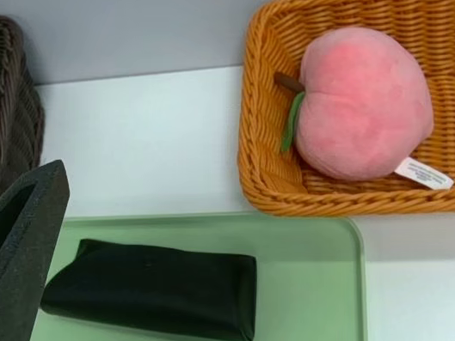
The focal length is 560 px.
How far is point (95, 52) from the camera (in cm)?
55.6
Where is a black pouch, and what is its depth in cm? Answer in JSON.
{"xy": [150, 288], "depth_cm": 43.7}
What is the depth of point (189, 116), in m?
0.55
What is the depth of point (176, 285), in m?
0.43
